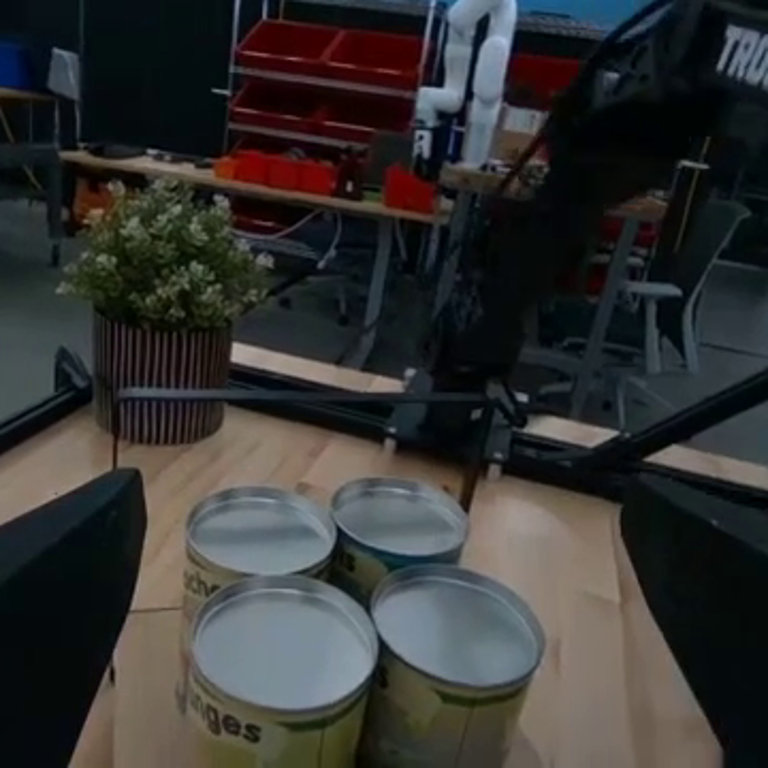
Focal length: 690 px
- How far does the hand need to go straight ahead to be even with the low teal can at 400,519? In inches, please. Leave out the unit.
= 7.9
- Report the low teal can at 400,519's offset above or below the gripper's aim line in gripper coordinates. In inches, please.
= 4.7 down
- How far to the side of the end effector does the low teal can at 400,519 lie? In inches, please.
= 0.8 right
